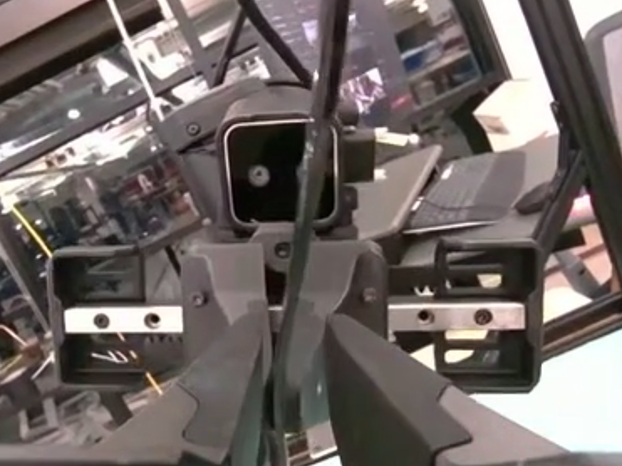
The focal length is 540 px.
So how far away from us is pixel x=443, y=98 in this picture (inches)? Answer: 147.0 inches.
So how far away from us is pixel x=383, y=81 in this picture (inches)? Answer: 51.5 inches.
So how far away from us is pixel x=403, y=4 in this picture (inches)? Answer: 141.2 inches.
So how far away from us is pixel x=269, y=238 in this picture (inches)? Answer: 7.7 inches.
